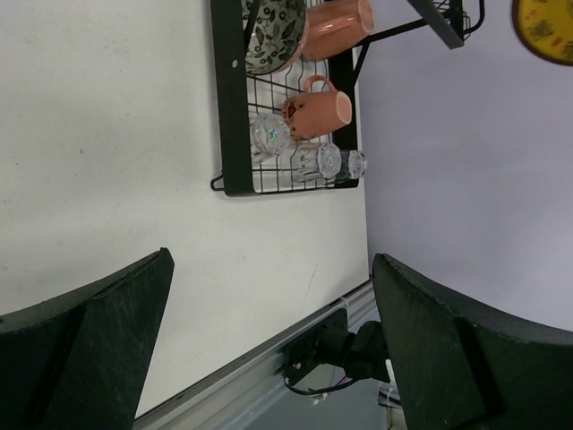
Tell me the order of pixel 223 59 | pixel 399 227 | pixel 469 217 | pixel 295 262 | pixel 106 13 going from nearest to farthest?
pixel 106 13, pixel 223 59, pixel 295 262, pixel 469 217, pixel 399 227

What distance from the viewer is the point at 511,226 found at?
67.6 cm

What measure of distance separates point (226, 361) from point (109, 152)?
303mm

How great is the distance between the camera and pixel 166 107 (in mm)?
399

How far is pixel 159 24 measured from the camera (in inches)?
15.43

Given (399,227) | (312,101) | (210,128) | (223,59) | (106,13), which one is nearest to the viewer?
(106,13)

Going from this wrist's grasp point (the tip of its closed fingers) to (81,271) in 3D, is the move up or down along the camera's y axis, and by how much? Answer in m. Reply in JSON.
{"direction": "down", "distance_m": 0.034}

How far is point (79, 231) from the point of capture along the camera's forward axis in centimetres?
32.7

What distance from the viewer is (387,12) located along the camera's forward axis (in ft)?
2.522

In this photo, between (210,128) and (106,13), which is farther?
(210,128)

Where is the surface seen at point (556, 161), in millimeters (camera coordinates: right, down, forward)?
(487, -100, 622)

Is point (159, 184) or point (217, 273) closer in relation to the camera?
point (159, 184)

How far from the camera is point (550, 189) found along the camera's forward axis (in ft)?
2.074

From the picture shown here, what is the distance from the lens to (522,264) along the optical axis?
67.5 cm

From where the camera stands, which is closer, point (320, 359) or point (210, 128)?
point (210, 128)

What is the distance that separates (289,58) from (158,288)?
0.364m

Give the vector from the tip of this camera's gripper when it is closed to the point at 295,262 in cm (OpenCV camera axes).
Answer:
(2.4, 5.8, 44.7)

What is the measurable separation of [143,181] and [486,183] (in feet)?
2.094

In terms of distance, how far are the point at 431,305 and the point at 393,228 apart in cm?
76.4

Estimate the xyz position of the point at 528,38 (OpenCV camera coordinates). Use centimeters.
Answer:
(43.8, -32.3, 62.4)

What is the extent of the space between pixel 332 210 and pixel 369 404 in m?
0.484

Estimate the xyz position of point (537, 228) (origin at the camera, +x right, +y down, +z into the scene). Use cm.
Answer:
(47.5, 2.2, 65.2)

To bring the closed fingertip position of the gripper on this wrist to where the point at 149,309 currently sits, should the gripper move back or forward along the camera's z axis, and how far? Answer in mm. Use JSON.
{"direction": "back", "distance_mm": 24}

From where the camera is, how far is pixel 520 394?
0.187 ft

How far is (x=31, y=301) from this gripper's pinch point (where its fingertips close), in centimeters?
26.4

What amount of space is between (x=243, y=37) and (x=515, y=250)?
633 millimetres

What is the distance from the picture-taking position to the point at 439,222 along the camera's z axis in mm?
759
